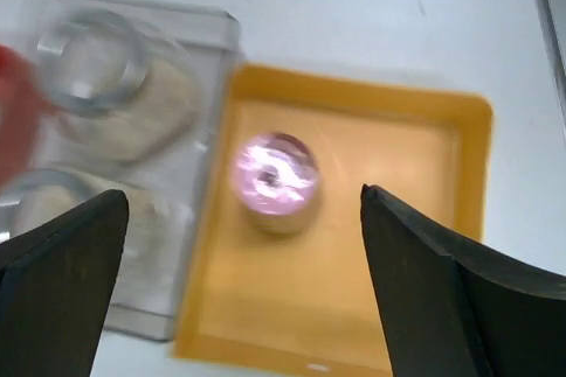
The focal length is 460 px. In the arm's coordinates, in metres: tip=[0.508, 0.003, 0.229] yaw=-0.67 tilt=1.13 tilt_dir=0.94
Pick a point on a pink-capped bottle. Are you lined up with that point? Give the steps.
Pink-capped bottle: at (277, 179)
Spot straight below the gripper: (266, 221)
Gap right in the picture: about 0.006 m
Gap up in the picture: about 0.023 m
Picture right, in the arm's axes = (cos(yaw), sin(yaw)) = (cos(-0.67), sin(-0.67)) = (0.784, -0.621)
Picture up, in the arm's axes = (-sin(yaw), cos(yaw)) = (0.621, 0.784)
Move = gap right * picture right + gap up * picture up = 0.006 * (0.784, -0.621) + 0.023 * (0.621, 0.784) = (0.019, 0.014) m
Target = tip + move = (0.508, 0.003) + (0.019, 0.014) = (0.527, 0.017) m
Length of the move = sqrt(0.019^2 + 0.014^2) = 0.024 m
Lined up (within 0.02 m)? 0.024 >= 0.02, so no
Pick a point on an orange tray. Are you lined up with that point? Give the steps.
Orange tray: at (351, 286)
Spot straight below the gripper: (266, 221)
Gap right in the picture: about 0.054 m
Gap up in the picture: about -0.040 m
Picture right, in the arm's axes = (cos(yaw), sin(yaw)) = (cos(-0.67), sin(-0.67)) = (0.784, -0.621)
Picture up, in the arm's axes = (-sin(yaw), cos(yaw)) = (0.621, 0.784)
Move = gap right * picture right + gap up * picture up = 0.054 * (0.784, -0.621) + (-0.040) * (0.621, 0.784) = (0.017, -0.065) m
Target = tip + move = (0.508, 0.003) + (0.017, -0.065) = (0.525, -0.062) m
Length of the move = sqrt(0.017^2 + (-0.065)^2) = 0.067 m
Lined up (within 0.02 m)? 0.067 >= 0.02, so no
